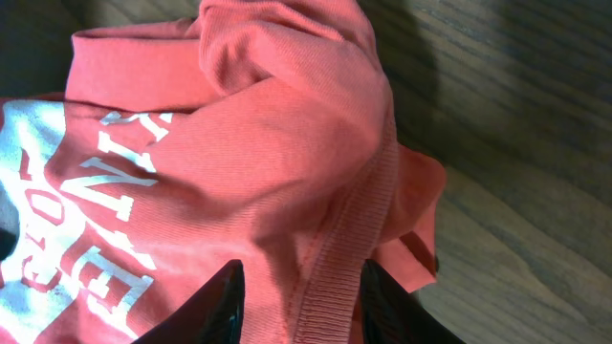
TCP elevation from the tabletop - 7 centimeters
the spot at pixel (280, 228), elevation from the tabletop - 3 centimeters
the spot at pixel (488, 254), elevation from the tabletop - 0 centimeters
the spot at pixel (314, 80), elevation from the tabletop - 3 centimeters
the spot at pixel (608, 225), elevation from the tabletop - 0 centimeters
